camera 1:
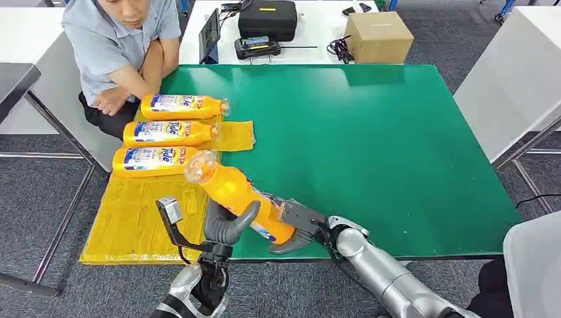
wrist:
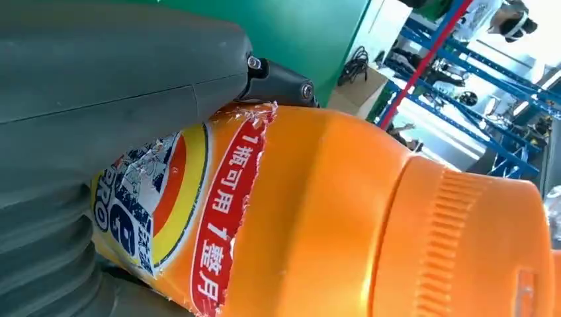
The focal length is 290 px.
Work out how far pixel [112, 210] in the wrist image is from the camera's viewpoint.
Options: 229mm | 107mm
107mm
